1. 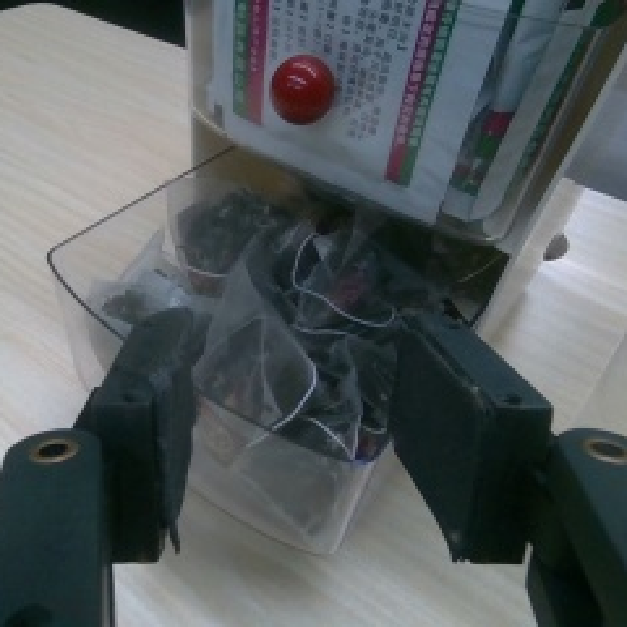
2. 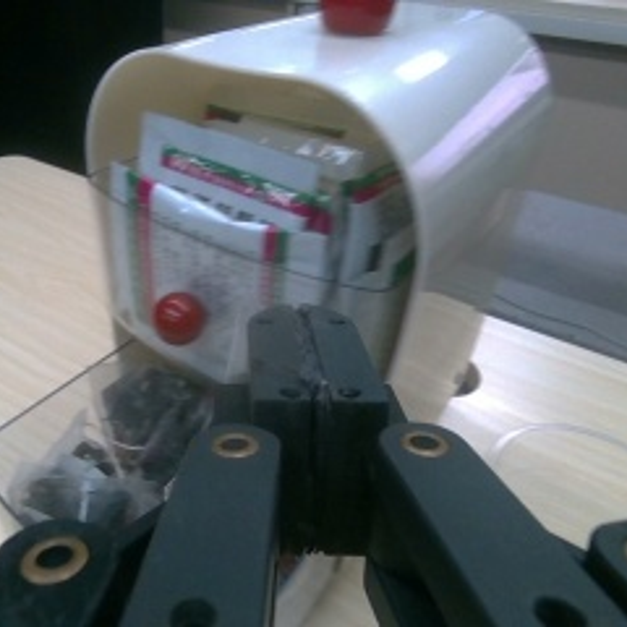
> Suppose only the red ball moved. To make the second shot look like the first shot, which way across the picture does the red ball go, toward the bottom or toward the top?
toward the top
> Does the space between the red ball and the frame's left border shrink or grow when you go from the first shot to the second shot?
shrink
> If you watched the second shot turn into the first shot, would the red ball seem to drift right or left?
right
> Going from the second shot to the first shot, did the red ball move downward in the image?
no
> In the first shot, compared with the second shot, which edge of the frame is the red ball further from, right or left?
left
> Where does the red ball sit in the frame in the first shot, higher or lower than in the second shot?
higher
